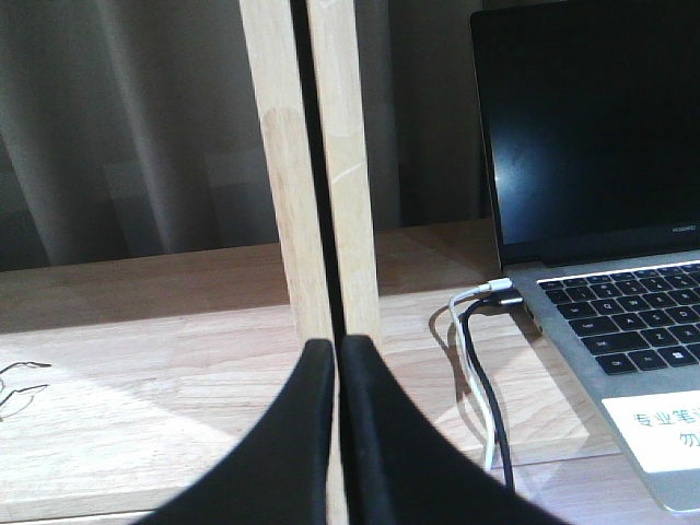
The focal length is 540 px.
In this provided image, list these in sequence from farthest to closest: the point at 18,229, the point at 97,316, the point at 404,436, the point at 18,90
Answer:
the point at 18,229, the point at 18,90, the point at 97,316, the point at 404,436

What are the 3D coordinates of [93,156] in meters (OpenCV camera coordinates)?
(-0.270, -0.092, 0.603)

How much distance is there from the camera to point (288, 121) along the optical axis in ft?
0.548

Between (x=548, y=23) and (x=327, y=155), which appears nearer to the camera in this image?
(x=327, y=155)

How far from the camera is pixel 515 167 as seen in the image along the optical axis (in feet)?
1.473

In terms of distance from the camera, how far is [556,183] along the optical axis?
44.9 centimetres

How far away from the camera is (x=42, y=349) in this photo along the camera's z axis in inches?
17.19

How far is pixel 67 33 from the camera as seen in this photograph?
0.553 m

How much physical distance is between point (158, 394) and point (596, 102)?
0.408 m

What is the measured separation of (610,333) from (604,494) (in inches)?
3.94

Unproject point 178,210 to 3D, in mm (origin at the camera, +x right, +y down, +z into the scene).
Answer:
(-185, -34, 632)

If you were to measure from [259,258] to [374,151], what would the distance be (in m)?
0.173

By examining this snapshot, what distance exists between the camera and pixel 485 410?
31.5 centimetres

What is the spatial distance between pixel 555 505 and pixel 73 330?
0.383m

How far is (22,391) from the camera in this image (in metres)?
0.390

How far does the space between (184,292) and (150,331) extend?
0.206ft

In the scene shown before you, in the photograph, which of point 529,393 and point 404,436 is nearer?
point 404,436

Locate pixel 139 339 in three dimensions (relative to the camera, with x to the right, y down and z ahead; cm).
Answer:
(-15.8, 7.9, 43.4)

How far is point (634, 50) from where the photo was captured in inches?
17.64

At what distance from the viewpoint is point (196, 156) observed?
2.010ft

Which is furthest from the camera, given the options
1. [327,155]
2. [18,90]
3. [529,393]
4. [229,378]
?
[18,90]

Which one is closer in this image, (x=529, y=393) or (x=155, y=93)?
(x=529, y=393)

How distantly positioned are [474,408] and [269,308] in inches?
7.61
